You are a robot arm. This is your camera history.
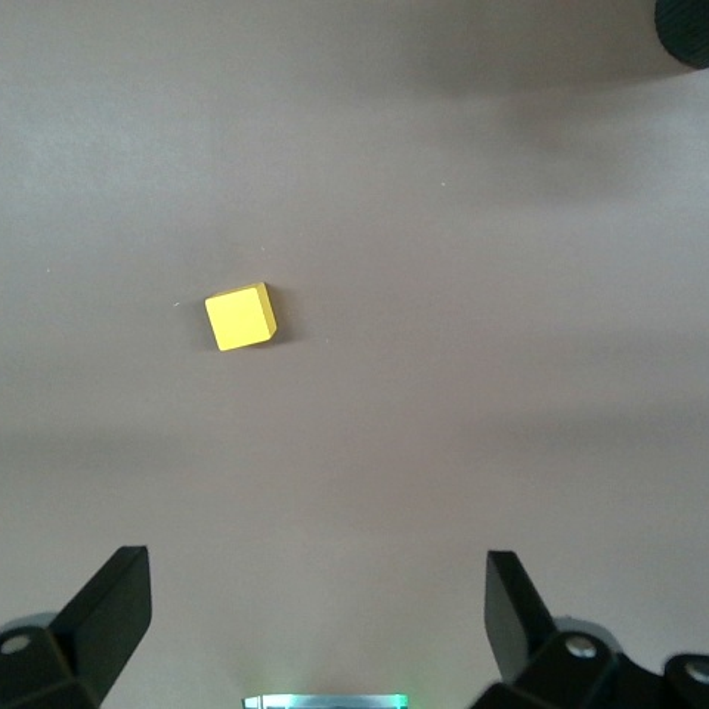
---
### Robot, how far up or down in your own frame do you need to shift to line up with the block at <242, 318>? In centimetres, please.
5.3 cm up.

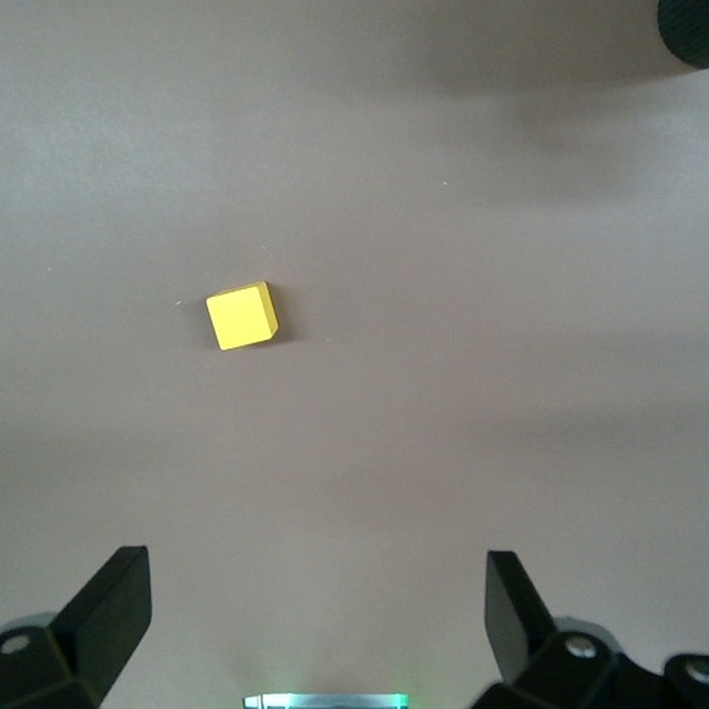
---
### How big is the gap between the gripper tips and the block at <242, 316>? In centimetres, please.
37.6 cm.

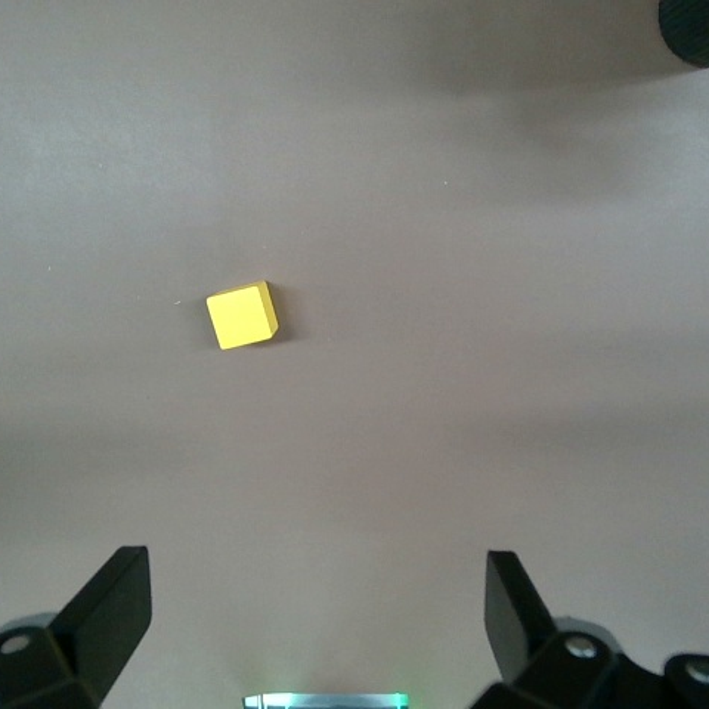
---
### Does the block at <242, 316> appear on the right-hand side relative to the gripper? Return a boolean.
False

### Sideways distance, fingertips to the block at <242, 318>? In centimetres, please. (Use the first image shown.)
9.2 cm to the left.

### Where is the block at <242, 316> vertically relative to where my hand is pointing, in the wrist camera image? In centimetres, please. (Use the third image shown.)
5.5 cm up.

